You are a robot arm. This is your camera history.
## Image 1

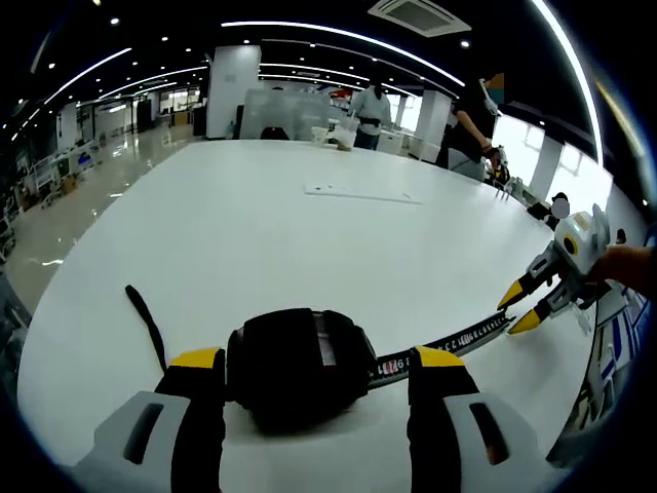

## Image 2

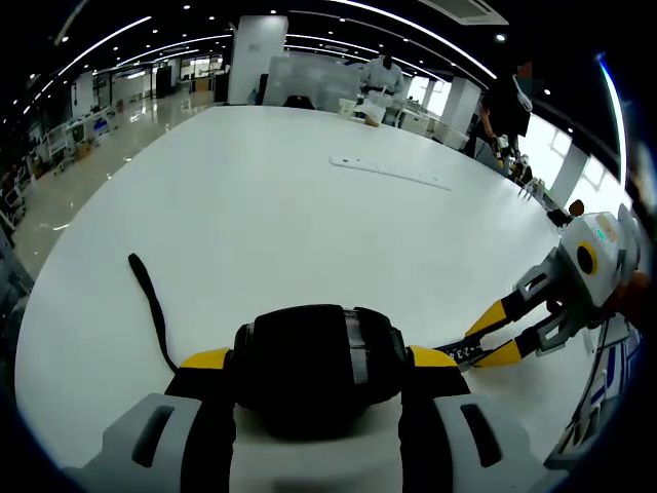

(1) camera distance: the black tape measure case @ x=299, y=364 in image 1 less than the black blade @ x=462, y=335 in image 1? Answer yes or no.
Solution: yes
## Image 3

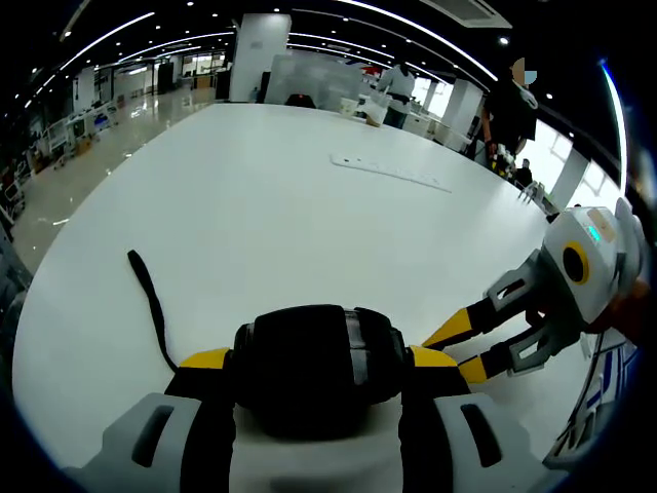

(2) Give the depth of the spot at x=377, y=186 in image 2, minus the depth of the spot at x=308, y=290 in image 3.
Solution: 17.0 centimetres
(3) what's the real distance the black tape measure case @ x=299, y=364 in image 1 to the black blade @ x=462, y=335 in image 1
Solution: 19.8 centimetres
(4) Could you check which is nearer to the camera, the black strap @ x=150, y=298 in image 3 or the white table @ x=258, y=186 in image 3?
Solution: the black strap
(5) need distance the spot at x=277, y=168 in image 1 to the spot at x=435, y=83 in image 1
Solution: 633.1 centimetres
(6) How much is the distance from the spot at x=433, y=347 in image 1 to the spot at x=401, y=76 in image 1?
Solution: 714.1 centimetres
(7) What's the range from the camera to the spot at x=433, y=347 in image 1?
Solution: 17.8 centimetres
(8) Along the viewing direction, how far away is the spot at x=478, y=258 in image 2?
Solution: 28.1 centimetres
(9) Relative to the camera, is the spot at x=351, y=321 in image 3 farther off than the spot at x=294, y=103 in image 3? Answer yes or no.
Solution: no
